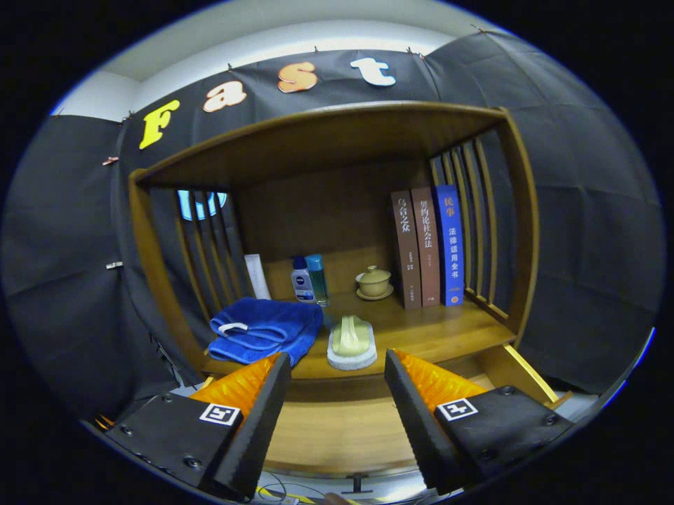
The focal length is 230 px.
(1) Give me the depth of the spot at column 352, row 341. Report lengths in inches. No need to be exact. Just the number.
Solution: 12
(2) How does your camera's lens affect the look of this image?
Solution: The wide fisheye lens makes straight edges look curved and leaves the corners black.
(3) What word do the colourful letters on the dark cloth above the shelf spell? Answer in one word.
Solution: Fast
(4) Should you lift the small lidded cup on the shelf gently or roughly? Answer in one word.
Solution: Gently
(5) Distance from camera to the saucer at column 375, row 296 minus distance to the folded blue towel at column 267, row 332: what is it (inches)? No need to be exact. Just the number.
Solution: 7
